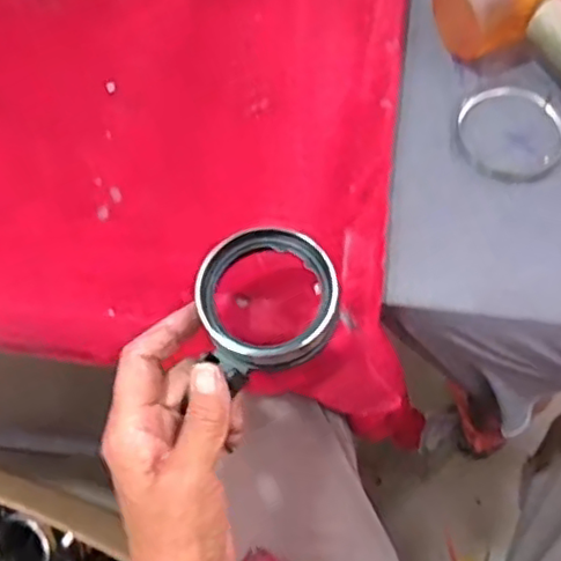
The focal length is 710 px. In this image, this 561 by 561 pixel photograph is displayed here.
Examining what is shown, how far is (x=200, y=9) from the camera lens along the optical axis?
49.8cm

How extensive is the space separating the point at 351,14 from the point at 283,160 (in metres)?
0.120

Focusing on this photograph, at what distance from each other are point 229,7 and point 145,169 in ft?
0.434

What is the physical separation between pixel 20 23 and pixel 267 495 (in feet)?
1.148

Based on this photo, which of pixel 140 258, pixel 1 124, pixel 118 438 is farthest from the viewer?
pixel 1 124

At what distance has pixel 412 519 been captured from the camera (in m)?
1.019

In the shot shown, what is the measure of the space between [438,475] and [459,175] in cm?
68.8

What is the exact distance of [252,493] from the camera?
1.466ft

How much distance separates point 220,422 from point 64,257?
5.99 inches

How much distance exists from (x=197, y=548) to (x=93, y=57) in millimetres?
325

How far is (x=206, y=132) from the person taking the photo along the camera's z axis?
0.460m

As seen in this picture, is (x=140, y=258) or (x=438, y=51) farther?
(x=438, y=51)

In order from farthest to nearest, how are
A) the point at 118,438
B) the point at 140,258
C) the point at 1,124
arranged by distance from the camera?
the point at 1,124
the point at 140,258
the point at 118,438

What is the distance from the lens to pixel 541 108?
465 mm

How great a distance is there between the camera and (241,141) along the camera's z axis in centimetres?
45.5

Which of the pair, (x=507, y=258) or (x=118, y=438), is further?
(x=507, y=258)

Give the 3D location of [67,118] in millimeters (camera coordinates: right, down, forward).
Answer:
(-131, -99, 472)

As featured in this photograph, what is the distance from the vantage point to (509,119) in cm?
46.1

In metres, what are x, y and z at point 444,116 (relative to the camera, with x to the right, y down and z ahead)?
(0.109, -0.106, 0.466)

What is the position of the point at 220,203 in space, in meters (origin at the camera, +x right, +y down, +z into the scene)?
(-0.035, -0.045, 0.440)

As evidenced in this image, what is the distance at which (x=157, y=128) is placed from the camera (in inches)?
18.24

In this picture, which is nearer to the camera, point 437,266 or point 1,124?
point 437,266

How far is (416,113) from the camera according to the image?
46.6 centimetres
